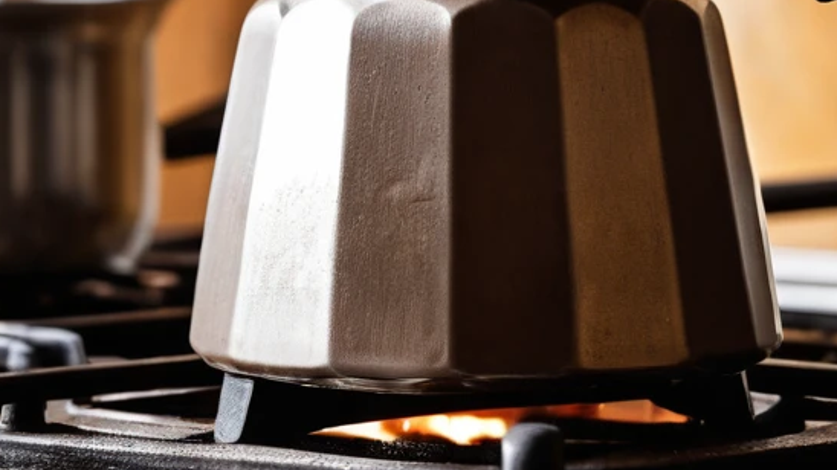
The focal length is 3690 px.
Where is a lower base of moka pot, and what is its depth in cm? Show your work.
Location: (484, 186)
Edge pixels: (211, 191), (756, 186)
Apparent size = sqrt((756 - 211)**2 + (191 - 186)**2) = 545 px
Actual size ~ 10.9 cm
Distance = focal length * actual size / apparent size = 3690 * 10.9 / 545 = 73.8 cm
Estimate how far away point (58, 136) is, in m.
1.003
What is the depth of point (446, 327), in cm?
72.0
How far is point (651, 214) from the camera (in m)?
0.737
